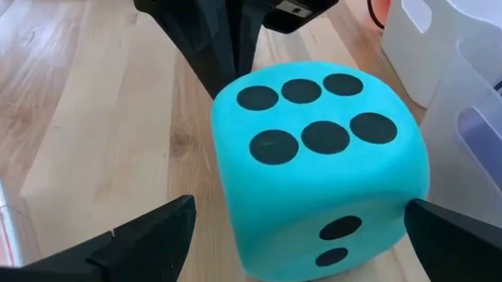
Euclidean distance to the die near <318, 167> from fingertips = 0.024 meters.
